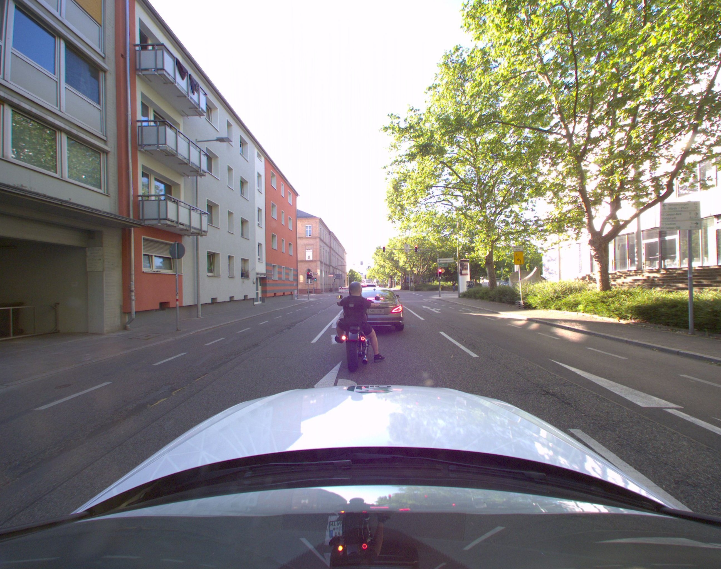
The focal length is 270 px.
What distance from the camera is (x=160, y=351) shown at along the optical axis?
6.85m

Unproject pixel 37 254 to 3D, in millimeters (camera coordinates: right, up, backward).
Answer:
(-11034, 957, -9070)

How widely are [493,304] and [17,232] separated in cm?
2084

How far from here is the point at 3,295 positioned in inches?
359

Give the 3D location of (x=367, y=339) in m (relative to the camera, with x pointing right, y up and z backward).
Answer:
(0.03, -0.98, -4.77)

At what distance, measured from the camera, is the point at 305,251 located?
48.8 meters

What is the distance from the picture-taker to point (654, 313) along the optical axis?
8408 mm

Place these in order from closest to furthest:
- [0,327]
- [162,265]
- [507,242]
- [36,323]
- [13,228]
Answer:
[13,228]
[0,327]
[36,323]
[162,265]
[507,242]

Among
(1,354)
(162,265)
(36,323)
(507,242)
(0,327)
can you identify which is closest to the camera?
(1,354)

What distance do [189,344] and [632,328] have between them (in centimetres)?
1317

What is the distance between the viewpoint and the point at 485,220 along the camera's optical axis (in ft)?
58.7

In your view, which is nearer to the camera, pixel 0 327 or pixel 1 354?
pixel 1 354

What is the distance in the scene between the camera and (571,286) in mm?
13498

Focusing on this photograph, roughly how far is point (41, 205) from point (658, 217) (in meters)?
15.7

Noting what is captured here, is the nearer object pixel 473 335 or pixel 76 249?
pixel 473 335

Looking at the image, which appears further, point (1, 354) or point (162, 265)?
point (162, 265)

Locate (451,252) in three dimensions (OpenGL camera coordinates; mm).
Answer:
(16055, 5624, -50447)

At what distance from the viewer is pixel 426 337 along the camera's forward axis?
761 cm

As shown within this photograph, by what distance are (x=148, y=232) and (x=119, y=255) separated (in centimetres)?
142

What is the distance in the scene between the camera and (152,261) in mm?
11048

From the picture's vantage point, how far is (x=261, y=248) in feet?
71.4

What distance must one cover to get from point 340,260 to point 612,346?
7383 cm

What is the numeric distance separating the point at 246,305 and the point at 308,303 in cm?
682
